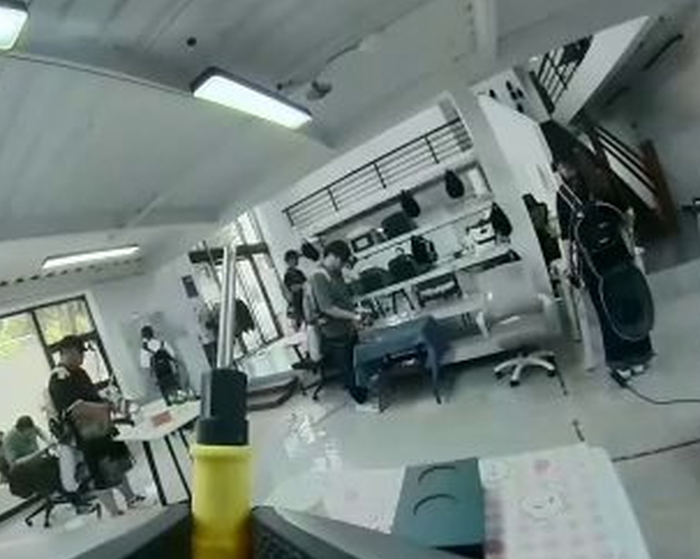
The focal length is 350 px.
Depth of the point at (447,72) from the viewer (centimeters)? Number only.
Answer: 351.4
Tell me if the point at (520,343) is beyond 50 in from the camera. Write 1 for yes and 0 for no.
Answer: 1
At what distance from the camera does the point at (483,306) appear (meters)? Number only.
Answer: 3.187
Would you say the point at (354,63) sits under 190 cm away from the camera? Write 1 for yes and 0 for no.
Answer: 0
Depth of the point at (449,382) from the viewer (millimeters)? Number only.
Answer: 3321
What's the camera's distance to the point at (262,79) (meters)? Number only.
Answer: 2.525
